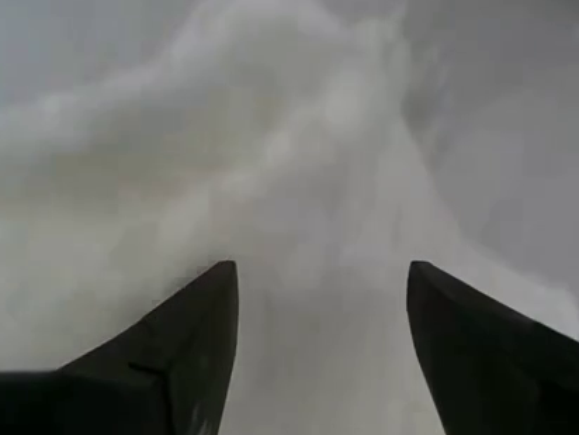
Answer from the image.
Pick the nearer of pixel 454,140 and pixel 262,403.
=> pixel 262,403
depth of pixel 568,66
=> 27.4 centimeters
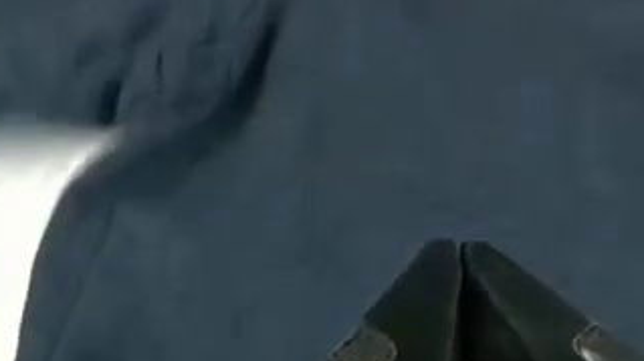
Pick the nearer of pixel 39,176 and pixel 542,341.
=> pixel 542,341
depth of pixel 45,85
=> 21.2 centimeters
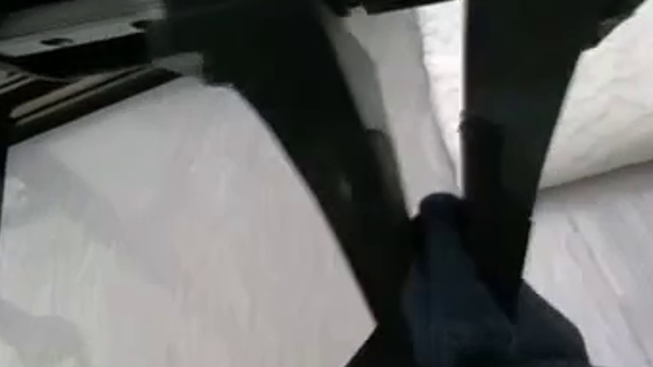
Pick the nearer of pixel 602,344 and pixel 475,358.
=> pixel 475,358
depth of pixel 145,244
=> 50.0 centimeters
